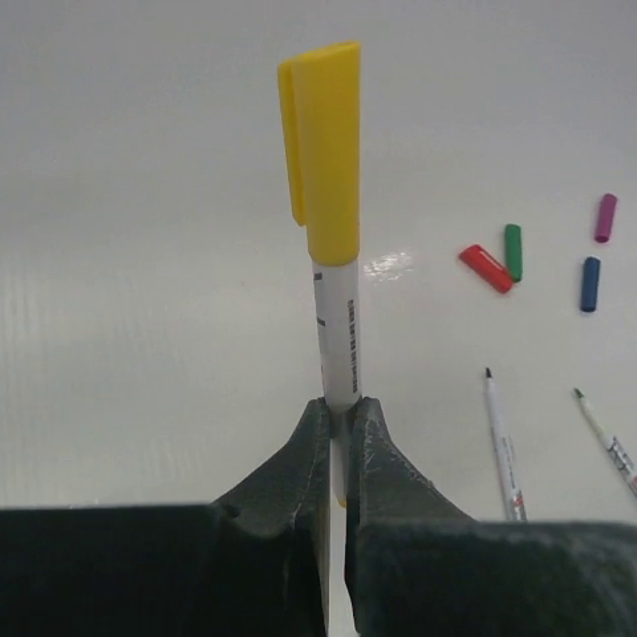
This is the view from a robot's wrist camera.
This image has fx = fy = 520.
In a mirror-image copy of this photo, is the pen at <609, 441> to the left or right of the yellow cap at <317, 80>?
left

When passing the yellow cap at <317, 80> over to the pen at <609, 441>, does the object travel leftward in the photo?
no

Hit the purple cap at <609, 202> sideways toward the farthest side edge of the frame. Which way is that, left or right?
left

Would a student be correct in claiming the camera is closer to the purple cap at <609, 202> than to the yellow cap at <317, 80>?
no

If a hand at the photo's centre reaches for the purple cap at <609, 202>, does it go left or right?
right

